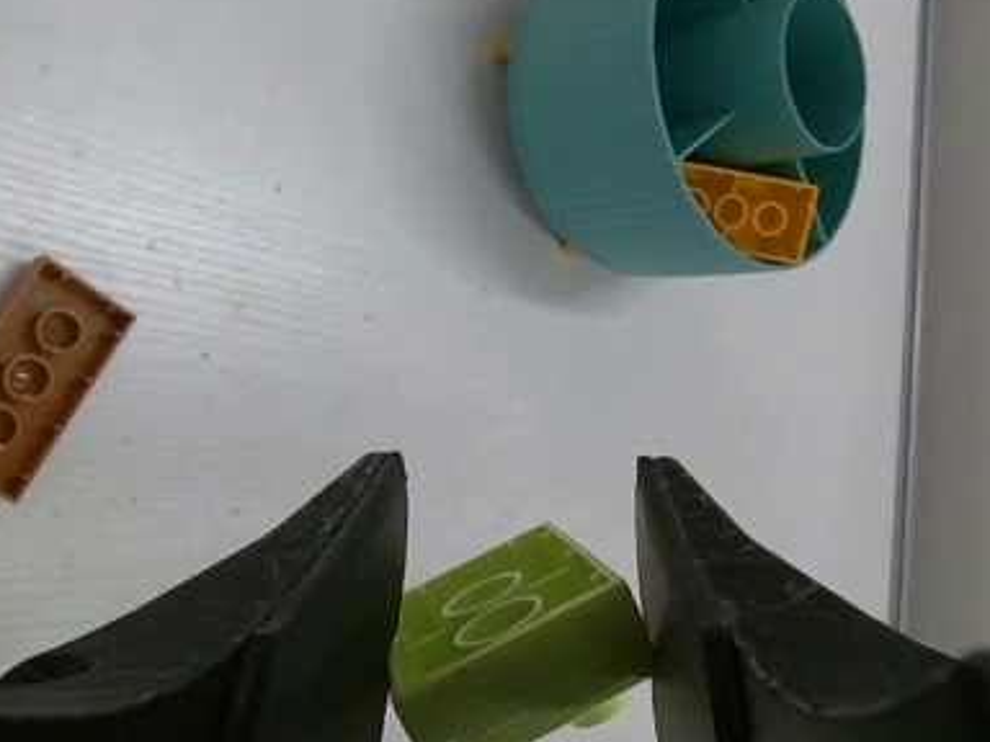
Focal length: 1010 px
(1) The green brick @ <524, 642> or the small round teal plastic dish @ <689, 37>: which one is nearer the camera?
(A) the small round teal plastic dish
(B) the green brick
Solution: B
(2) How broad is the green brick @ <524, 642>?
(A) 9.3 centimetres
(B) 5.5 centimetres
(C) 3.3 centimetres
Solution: C
